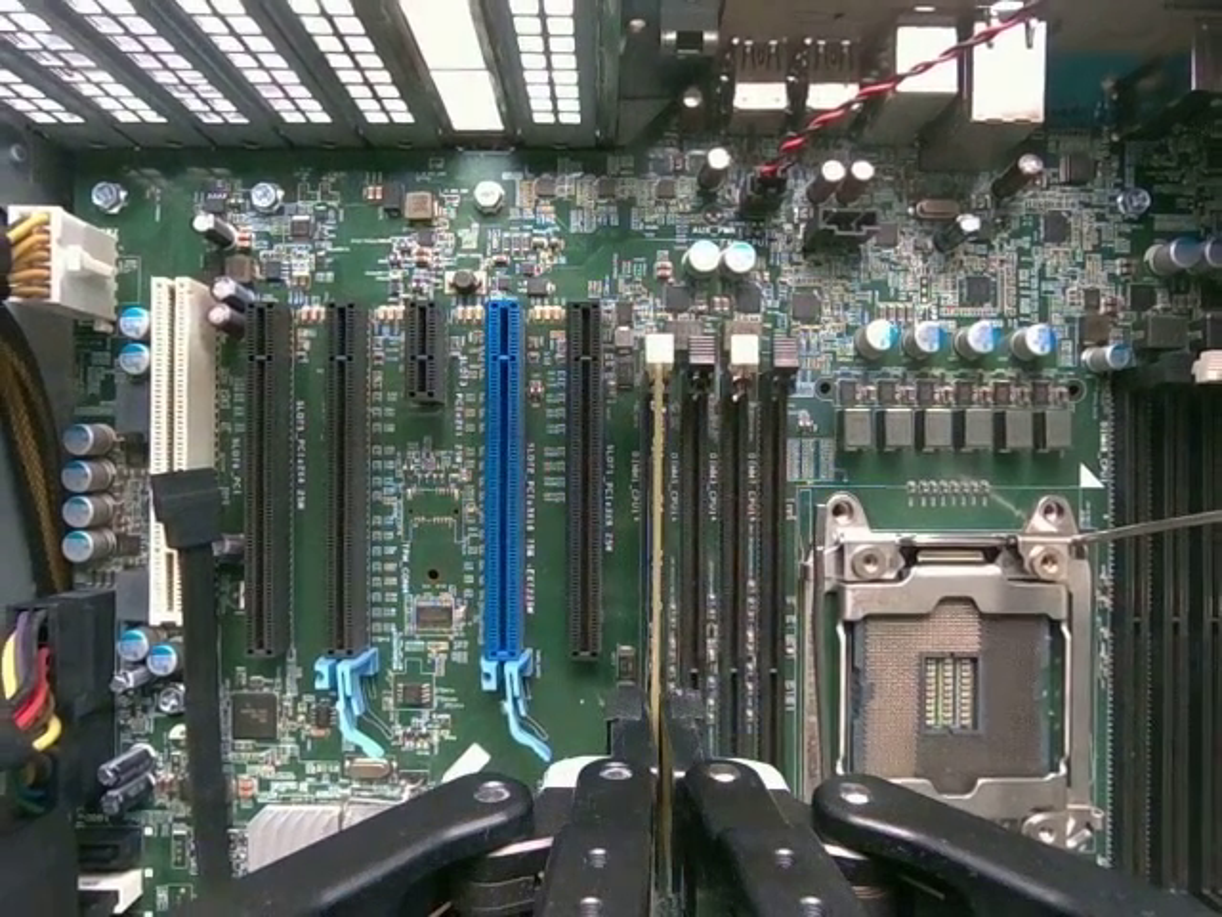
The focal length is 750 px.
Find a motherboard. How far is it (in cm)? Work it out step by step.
Position in the image: (562, 428)
Opposite edges: (92, 533), (1107, 507)
Apparent size = sqrt((1107 - 92)^2 + (533 - 507)^2) = 1015 px
Actual size: about 26.8 cm
Depth = focal length * actual size / apparent size = 750 * 26.8 / 1015 = 19.8 cm
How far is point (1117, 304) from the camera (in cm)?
19.9
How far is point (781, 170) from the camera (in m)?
0.18
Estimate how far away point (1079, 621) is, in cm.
19.7
